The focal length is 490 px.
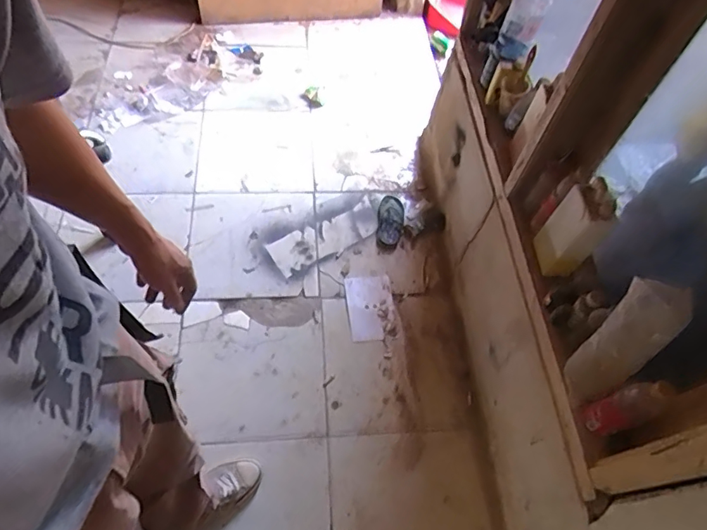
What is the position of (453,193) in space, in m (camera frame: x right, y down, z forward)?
(0.305, -0.220, 1.501)

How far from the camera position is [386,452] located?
1252mm

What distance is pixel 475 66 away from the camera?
54.34 inches

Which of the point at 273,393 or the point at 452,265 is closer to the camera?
the point at 273,393

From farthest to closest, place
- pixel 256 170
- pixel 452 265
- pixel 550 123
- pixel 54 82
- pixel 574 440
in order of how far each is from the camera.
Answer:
pixel 256 170
pixel 452 265
pixel 550 123
pixel 574 440
pixel 54 82

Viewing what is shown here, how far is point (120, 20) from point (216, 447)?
1.793m

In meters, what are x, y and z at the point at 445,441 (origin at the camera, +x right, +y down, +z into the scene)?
(0.236, 0.456, 1.268)

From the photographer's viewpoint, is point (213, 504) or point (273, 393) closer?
point (213, 504)

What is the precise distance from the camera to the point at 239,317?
1.421 metres

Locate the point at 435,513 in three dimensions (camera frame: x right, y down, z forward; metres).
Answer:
(0.197, 0.596, 1.178)

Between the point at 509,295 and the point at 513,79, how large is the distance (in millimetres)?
521

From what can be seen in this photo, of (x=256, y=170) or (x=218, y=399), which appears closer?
(x=218, y=399)

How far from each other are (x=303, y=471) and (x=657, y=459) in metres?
0.815

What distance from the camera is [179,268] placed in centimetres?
65.5

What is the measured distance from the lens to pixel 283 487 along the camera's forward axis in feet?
3.985

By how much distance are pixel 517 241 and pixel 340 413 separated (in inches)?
25.06

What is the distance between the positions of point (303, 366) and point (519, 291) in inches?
23.64

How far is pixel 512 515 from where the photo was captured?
1.103 m

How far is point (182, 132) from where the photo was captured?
174.1 cm

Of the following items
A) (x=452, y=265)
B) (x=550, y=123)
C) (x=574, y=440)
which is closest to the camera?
(x=574, y=440)

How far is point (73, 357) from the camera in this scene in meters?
0.381

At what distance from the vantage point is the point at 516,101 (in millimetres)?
1192

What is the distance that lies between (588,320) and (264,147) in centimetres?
124.1
